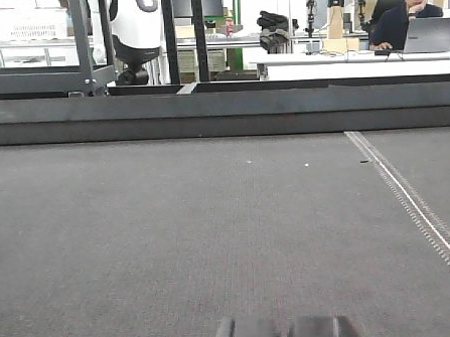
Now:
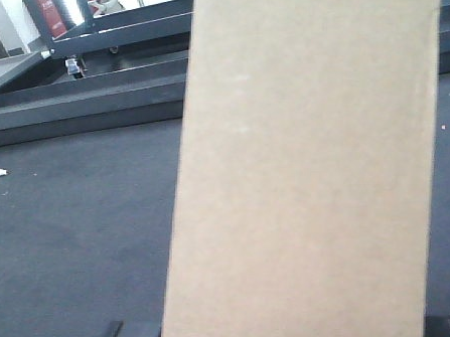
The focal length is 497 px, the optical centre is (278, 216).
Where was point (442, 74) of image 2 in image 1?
[306, 134]
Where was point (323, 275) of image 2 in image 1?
out of view
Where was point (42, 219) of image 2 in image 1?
out of view
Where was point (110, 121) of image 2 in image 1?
out of view
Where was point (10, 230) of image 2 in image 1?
out of view
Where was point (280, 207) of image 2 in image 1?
out of view
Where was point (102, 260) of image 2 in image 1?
out of view
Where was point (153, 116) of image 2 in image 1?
out of view
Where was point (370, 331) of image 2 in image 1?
out of view
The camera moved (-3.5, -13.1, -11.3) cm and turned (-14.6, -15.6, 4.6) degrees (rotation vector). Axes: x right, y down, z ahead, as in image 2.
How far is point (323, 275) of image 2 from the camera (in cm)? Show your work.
In image 1: out of view, so can't triangulate
Depth by eye ≈ 9.4 cm
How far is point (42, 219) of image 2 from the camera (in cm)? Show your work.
In image 1: out of view, so can't triangulate
Depth by eye ≈ 85.4 cm
